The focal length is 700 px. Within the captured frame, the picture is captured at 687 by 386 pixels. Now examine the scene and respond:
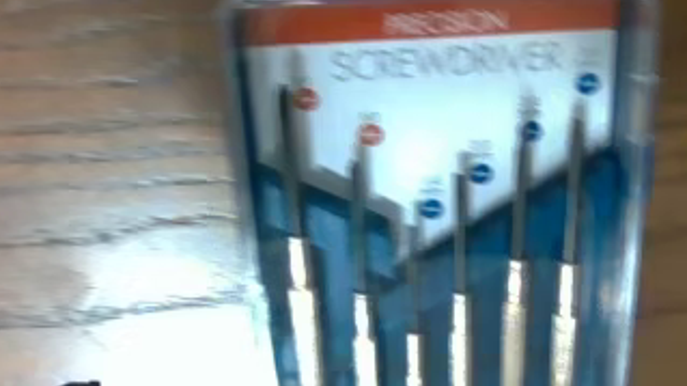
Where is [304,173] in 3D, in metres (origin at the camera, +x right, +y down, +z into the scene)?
(-0.007, -0.004, 0.129)

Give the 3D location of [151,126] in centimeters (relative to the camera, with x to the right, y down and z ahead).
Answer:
(-3.5, -1.2, 13.2)

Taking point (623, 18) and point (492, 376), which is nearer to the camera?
point (623, 18)

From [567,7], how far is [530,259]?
0.155 feet

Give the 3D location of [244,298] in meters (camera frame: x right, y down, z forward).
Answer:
(-0.020, 0.021, 0.145)

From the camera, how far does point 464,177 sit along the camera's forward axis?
12.8 cm

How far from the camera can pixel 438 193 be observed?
0.129m

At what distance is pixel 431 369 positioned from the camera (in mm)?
139

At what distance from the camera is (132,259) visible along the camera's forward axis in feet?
0.467

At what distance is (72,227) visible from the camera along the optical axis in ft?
0.460

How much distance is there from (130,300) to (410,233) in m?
0.059

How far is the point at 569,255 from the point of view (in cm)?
13.0

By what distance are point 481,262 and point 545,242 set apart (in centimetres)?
1.3

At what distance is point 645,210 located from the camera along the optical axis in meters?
0.133

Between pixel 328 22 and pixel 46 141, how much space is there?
57 mm

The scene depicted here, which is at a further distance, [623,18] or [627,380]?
[627,380]

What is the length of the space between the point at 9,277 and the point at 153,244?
1.17 inches

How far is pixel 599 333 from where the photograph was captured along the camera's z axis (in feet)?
0.442

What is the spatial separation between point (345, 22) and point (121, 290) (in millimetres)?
70

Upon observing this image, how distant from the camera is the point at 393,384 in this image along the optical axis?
14.1 cm

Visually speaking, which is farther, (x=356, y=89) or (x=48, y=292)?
(x=48, y=292)
